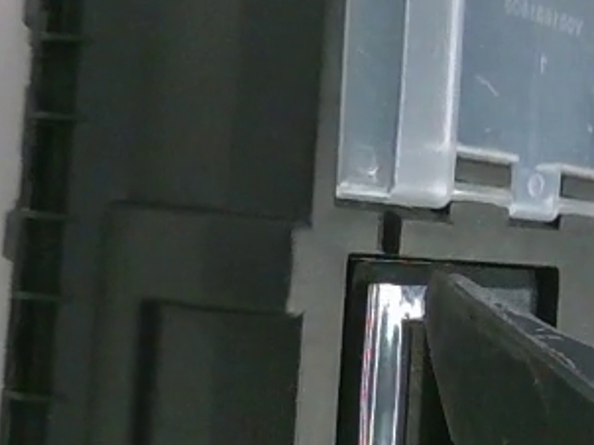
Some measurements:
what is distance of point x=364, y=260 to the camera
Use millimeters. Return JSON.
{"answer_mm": 180}
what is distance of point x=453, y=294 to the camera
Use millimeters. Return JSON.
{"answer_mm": 138}
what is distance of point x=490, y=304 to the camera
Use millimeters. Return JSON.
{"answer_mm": 126}
